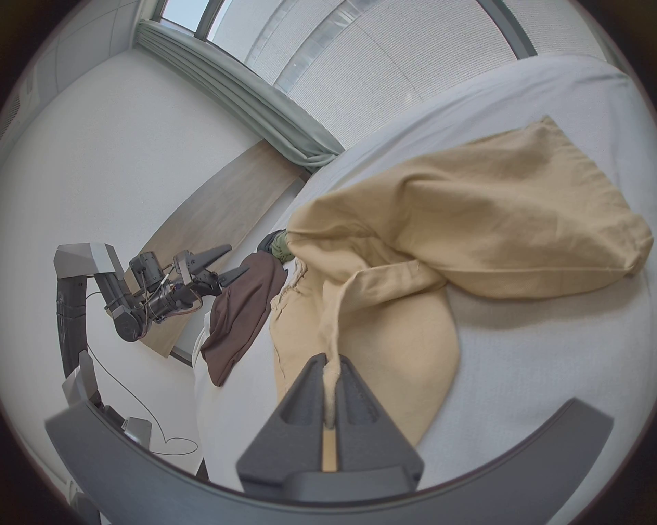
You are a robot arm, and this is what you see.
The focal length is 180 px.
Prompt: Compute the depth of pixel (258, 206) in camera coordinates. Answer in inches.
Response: 39.9 inches

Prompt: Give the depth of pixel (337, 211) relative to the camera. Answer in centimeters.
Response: 16.3 centimeters

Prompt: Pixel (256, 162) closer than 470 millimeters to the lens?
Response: no

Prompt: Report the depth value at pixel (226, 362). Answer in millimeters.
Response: 296 millimeters

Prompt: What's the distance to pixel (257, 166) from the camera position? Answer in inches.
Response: 41.2 inches

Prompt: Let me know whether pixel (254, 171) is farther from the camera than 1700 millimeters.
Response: no

